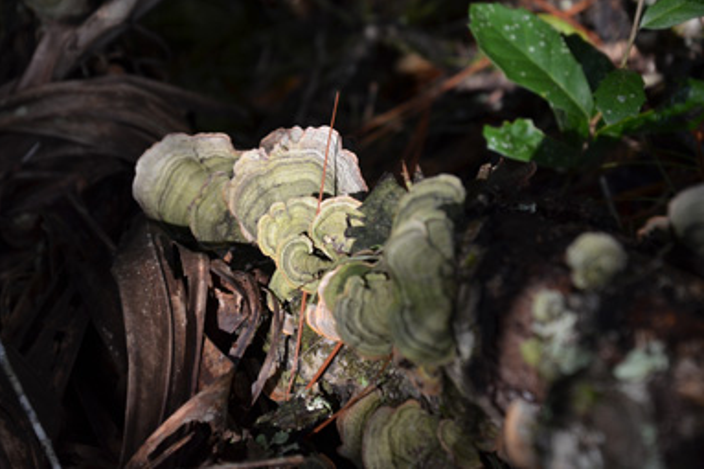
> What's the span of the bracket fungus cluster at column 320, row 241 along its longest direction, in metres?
0.104 m
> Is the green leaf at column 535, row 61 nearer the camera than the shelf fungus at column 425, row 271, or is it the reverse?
the shelf fungus
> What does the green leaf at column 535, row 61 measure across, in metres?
0.022 m
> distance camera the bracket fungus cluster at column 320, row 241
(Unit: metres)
0.272 m
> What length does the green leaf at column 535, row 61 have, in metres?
0.056 m
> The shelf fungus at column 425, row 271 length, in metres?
0.050 m
